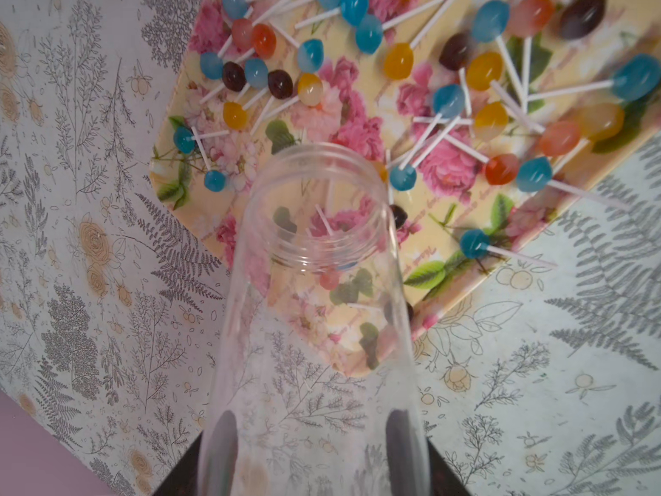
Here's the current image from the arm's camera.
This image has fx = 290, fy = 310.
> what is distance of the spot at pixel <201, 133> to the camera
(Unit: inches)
7.8 in
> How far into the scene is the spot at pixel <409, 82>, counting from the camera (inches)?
6.0 in
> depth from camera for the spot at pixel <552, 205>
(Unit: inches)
5.7 in
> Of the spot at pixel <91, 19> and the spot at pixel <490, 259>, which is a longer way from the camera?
the spot at pixel <91, 19>
